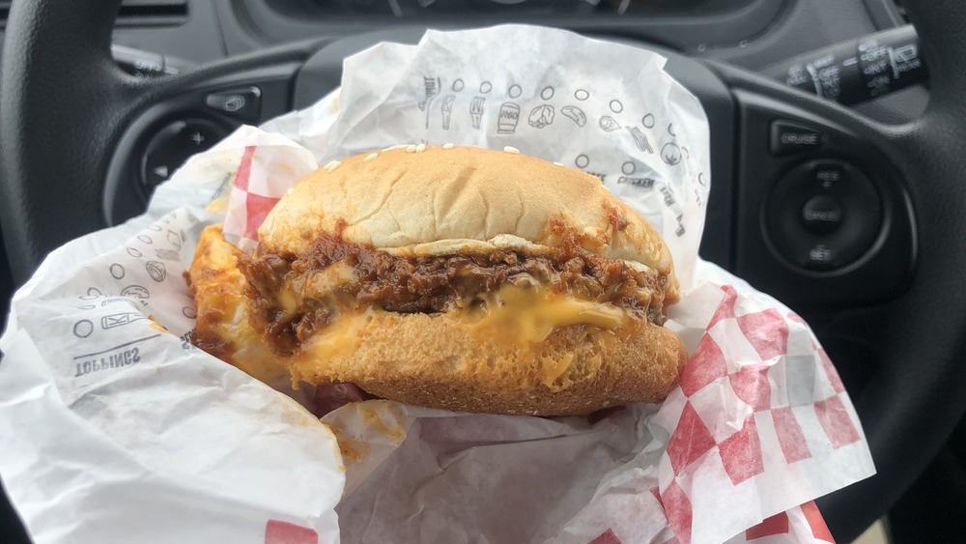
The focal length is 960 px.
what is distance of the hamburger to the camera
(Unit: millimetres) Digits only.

238

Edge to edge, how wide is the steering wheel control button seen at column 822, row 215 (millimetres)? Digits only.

43

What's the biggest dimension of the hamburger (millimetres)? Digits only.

122

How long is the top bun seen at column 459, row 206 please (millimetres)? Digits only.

97

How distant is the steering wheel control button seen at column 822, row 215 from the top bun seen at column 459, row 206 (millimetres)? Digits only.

164

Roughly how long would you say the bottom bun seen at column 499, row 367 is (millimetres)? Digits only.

97

